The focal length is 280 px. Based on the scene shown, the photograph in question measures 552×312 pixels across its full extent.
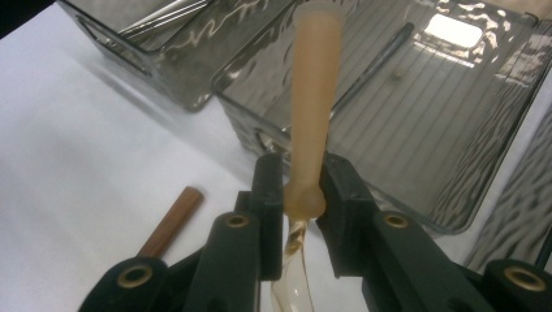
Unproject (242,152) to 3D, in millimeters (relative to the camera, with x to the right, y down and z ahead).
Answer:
(-27, -3, 236)

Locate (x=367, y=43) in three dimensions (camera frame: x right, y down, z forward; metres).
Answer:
(0.088, -0.108, 0.269)

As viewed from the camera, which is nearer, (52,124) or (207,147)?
(207,147)

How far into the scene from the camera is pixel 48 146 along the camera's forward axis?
0.260 m

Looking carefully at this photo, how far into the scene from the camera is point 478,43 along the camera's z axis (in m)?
0.255

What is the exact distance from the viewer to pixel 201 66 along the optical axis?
0.754 feet

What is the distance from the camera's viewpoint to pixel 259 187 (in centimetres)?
7.9

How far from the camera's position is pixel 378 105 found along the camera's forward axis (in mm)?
238

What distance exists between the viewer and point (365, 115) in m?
0.235

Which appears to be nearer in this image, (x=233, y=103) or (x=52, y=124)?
(x=233, y=103)

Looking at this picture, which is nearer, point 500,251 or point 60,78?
point 500,251

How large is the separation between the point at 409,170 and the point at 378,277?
166 mm

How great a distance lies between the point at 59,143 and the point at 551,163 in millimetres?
371

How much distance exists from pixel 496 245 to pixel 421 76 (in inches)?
5.91

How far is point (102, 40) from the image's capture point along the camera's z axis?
0.858 feet

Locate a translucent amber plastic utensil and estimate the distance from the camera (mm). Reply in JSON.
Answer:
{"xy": [314, 103], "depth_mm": 81}

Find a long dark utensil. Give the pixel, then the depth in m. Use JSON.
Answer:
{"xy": [371, 69], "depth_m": 0.255}

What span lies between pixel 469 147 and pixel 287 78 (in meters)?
0.152

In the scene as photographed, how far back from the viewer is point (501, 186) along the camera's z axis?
201 millimetres
